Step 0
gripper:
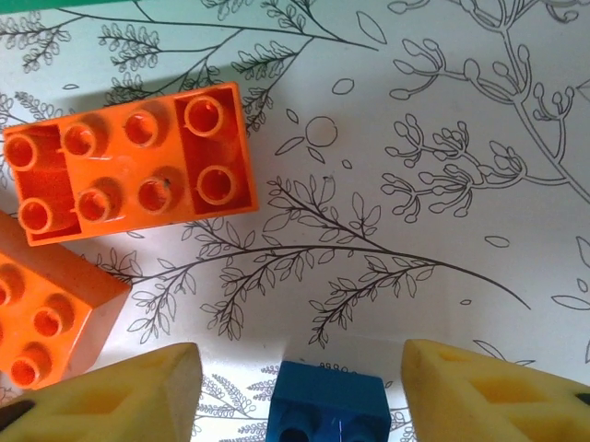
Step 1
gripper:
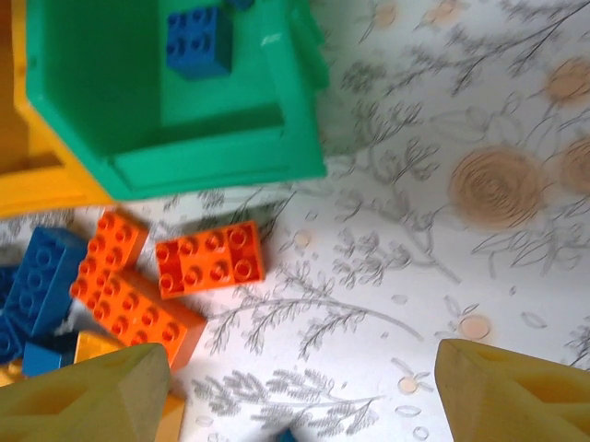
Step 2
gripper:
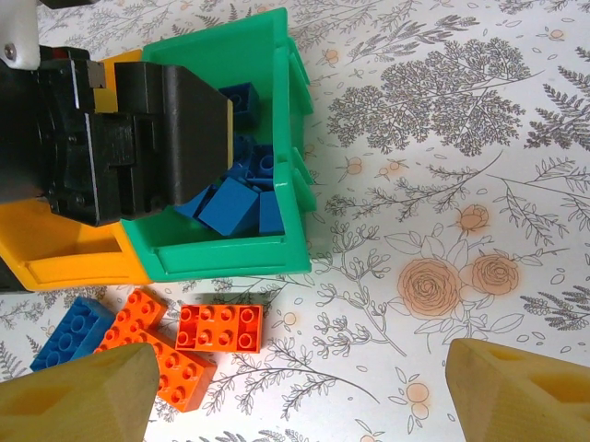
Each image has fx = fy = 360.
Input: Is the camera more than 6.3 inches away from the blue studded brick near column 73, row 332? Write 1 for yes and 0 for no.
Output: 1
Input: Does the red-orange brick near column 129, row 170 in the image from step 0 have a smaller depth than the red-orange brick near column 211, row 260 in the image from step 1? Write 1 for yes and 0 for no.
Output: 1
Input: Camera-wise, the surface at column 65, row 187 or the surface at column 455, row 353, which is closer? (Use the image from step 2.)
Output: surface at column 455, row 353
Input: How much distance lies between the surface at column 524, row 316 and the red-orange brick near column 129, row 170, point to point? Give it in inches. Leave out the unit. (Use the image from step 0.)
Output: 4.6
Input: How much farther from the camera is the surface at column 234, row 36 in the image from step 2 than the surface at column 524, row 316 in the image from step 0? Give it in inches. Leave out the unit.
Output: 6.4
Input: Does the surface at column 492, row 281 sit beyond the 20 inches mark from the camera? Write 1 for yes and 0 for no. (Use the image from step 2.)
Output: 0
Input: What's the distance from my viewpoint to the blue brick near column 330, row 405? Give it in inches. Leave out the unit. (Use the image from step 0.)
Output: 3.7
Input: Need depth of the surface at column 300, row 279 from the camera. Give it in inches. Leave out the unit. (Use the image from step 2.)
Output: 10.4
